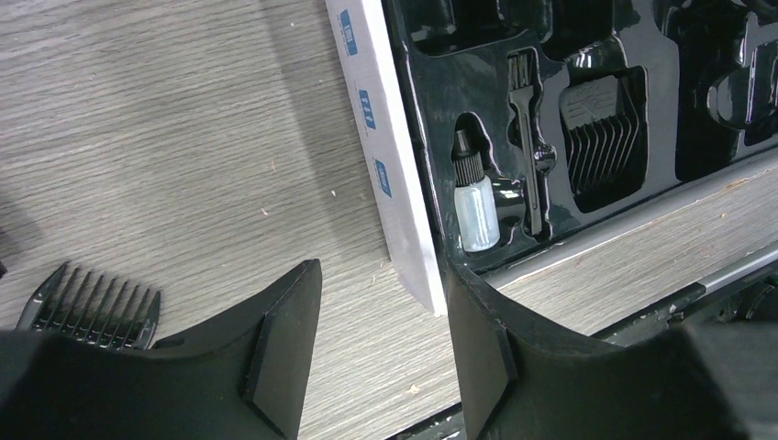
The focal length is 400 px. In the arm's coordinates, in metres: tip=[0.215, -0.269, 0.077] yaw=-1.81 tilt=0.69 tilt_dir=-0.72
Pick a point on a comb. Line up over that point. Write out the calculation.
Comb: pixel (98, 311)
Spot straight below the gripper: (338, 224)
Offset right in the image ≈ -0.110 m
Offset up in the image ≈ -0.027 m
Image right, in the arm's axes = (cos(yaw), sin(yaw)) = (cos(-1.81), sin(-1.81)) = (-0.237, -0.972)
Image up, in the arm's axes = (-sin(yaw), cos(yaw)) = (0.972, -0.237)
Move = offset right × image right + offset up × image up = -0.110 × (-0.237, -0.972) + (-0.027) × (0.972, -0.237) = (0.000, 0.113) m
Goal = tip + move = (0.215, -0.269) + (0.000, 0.113) = (0.215, -0.156) m
Distance to move = √(0.000² + 0.113²) = 0.113 m
Lined up already (within 0.02 m)? 0.113 ≥ 0.02, so no
